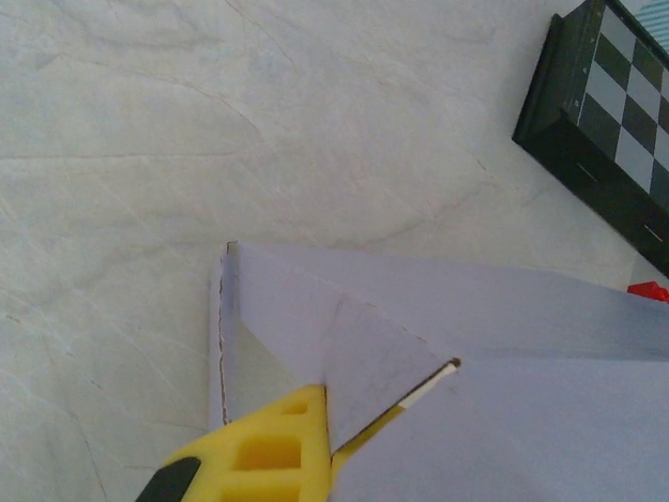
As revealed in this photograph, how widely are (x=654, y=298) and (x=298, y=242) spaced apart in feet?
0.903

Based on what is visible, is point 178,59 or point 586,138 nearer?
point 178,59

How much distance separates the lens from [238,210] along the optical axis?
20.6 centimetres

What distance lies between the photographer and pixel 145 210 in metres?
0.186

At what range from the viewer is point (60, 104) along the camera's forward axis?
0.182 meters

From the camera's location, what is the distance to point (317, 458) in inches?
2.48

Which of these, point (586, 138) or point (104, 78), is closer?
point (104, 78)

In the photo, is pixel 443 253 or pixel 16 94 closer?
pixel 16 94

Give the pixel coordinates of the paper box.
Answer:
(505,348)

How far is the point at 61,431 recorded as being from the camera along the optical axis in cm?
15.2

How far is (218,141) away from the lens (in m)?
0.212

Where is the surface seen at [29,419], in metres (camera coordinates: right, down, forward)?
(-0.111, 0.061, 0.148)

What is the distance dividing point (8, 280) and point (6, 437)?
0.056m

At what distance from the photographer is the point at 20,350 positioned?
153 mm

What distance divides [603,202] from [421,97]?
17.1 centimetres

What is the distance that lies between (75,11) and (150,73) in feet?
0.140

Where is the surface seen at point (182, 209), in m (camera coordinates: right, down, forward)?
(-0.071, -0.019, 0.194)

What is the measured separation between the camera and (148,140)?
0.642 ft
